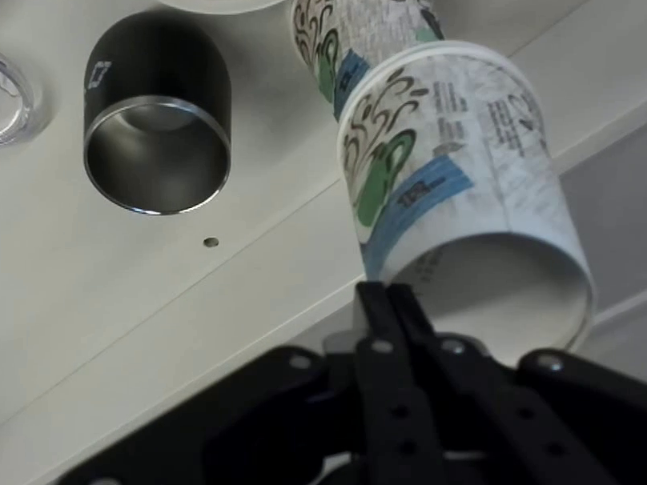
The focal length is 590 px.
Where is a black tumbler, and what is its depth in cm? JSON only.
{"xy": [158, 61], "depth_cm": 32.0}
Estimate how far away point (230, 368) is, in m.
0.518
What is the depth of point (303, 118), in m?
0.452
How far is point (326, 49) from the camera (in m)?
0.309
